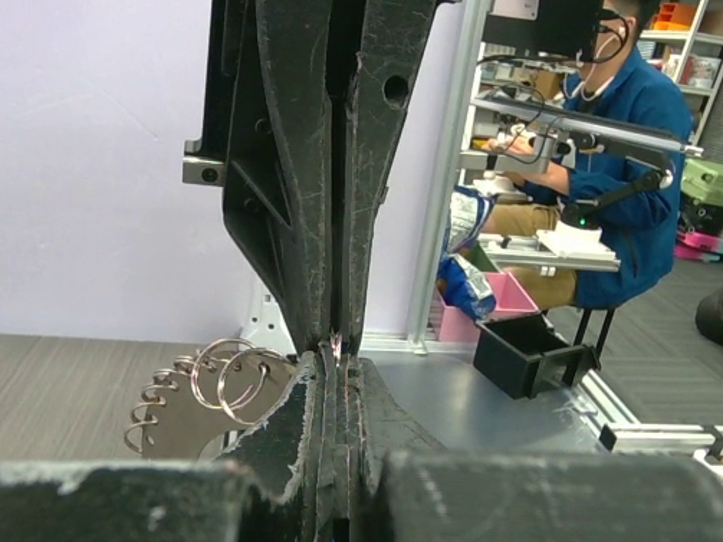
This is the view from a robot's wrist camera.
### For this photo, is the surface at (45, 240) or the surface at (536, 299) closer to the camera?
surface at (45, 240)

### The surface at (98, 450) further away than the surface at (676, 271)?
no

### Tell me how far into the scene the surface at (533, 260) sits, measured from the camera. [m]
1.4

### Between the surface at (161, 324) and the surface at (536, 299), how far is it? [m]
1.0

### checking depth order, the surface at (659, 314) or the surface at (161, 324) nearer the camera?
surface at (161, 324)

